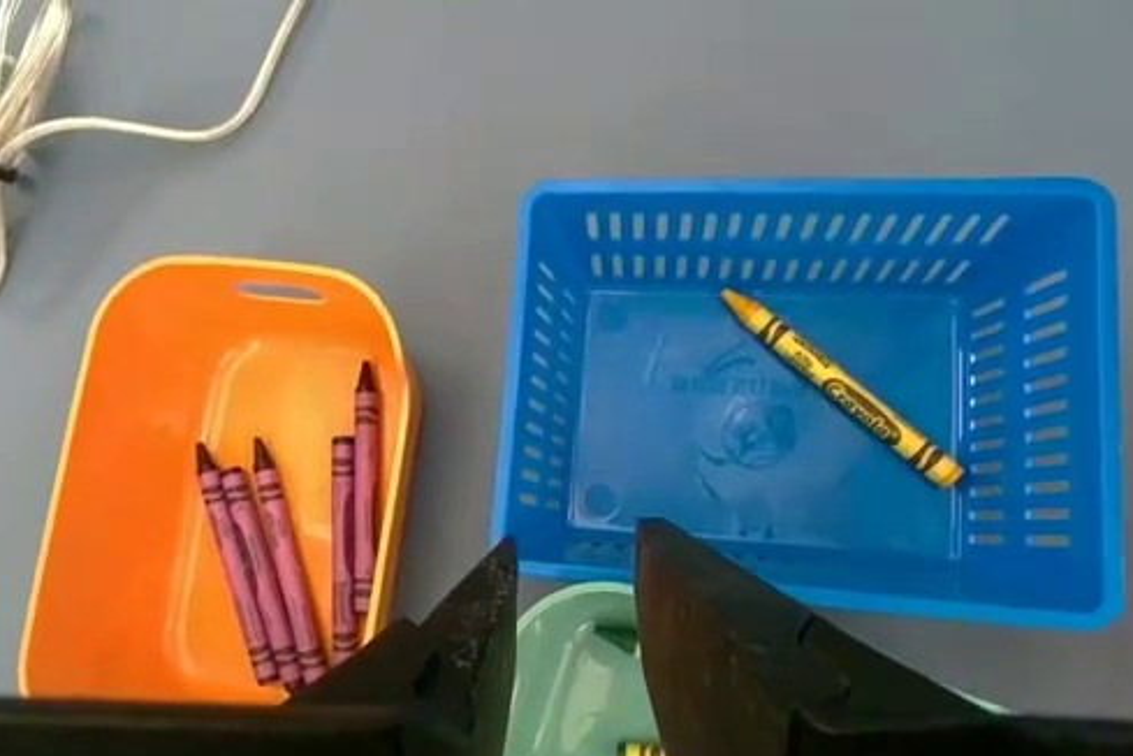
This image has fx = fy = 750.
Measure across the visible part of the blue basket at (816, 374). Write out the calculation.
Real size ≈ 15.0 cm
Edge pixels: (506, 403), (1117, 403)
Size in the image = 1117 − 506 = 611 px
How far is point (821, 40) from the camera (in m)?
0.27
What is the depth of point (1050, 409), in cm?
19.7
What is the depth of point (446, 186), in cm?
28.5
